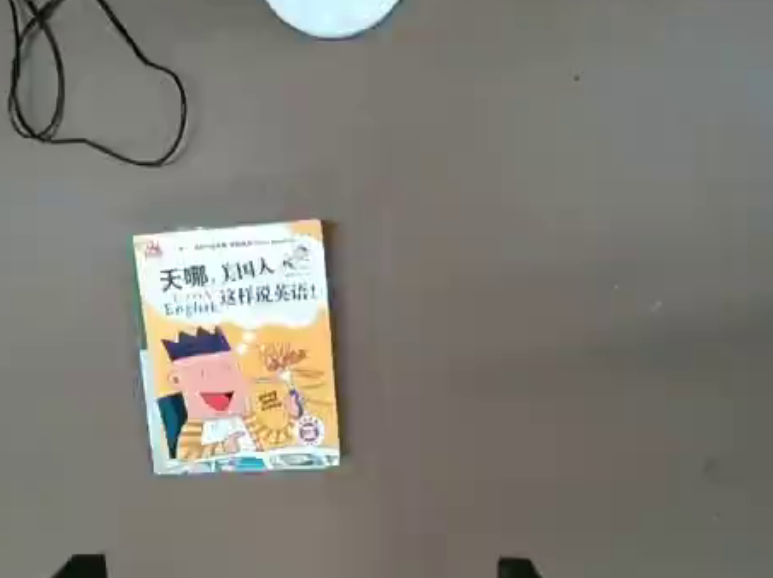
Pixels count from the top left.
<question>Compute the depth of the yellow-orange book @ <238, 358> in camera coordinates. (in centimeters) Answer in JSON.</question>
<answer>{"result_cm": 63.8}</answer>
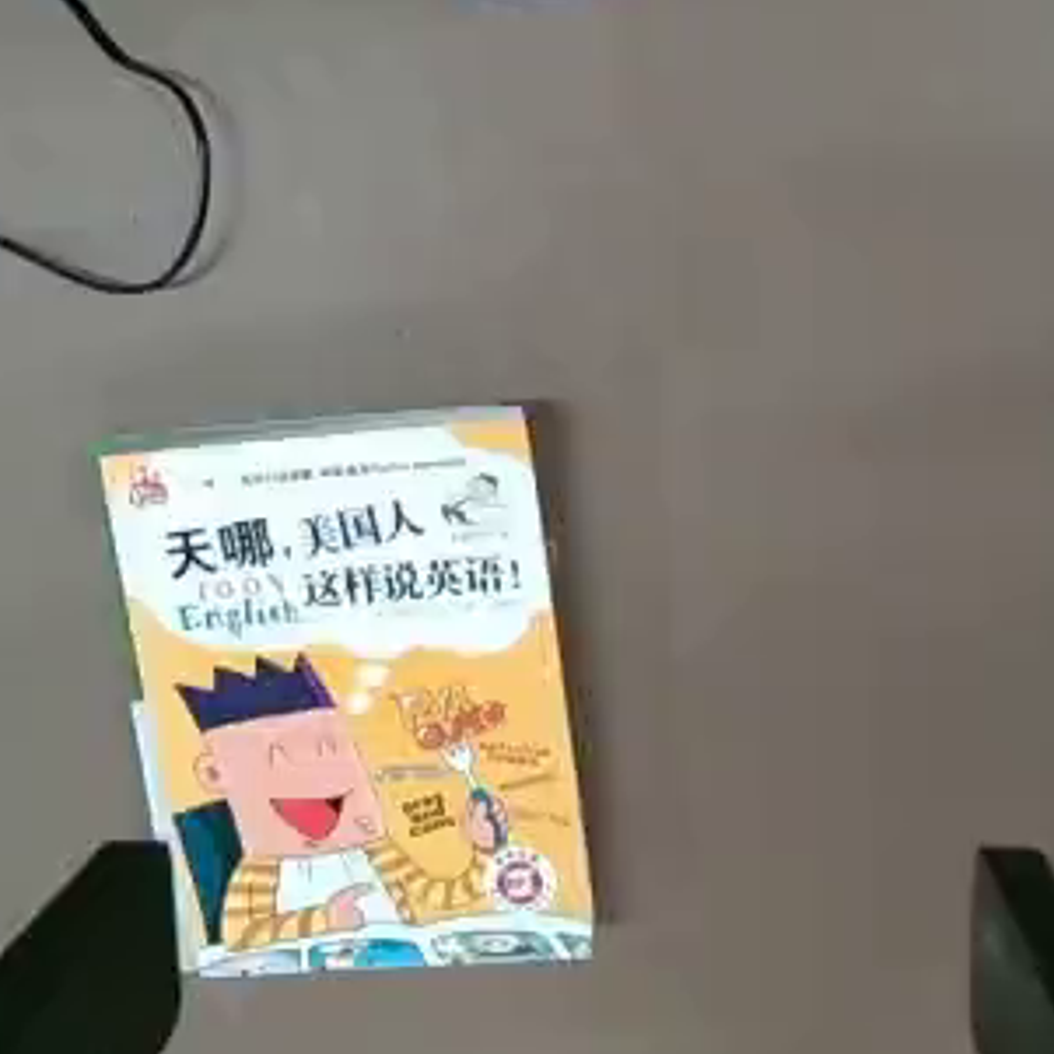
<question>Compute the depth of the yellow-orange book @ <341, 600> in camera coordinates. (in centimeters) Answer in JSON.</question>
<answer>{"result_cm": 55.9}</answer>
